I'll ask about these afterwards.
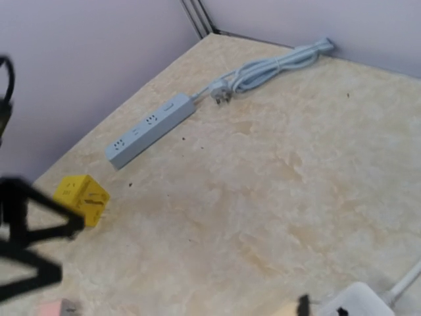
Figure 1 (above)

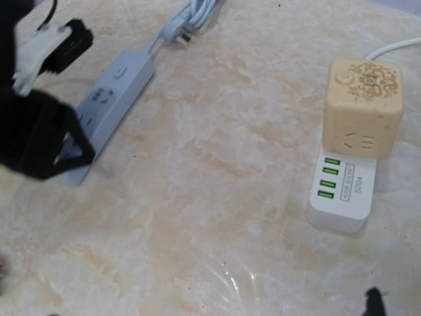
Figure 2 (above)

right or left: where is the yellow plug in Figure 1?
left
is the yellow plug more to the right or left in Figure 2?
right
